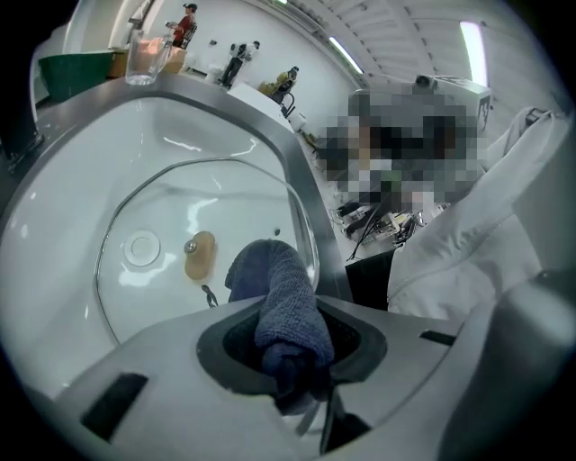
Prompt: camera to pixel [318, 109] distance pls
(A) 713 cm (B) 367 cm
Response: B

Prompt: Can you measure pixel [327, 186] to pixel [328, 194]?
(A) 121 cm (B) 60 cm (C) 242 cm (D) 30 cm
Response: D

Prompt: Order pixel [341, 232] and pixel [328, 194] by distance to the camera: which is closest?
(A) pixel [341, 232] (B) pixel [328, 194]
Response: A

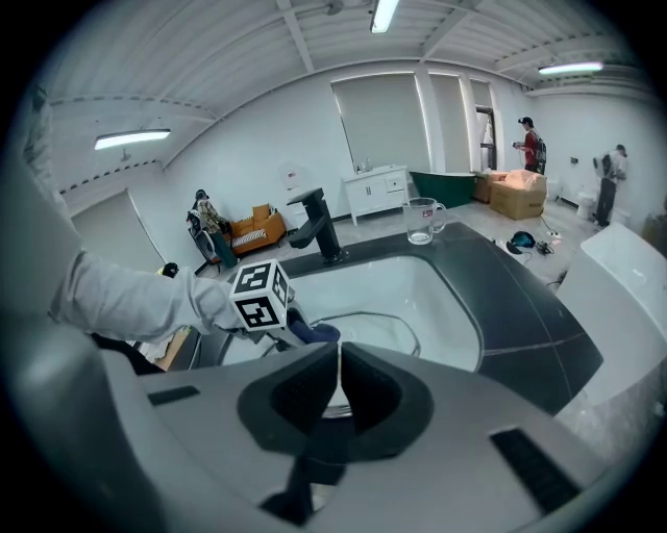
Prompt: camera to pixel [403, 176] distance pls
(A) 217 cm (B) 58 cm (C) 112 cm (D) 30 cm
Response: A

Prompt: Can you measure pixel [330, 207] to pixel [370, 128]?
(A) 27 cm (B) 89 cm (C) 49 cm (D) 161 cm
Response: D

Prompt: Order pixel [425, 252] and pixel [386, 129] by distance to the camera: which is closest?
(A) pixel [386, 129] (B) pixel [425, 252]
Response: B

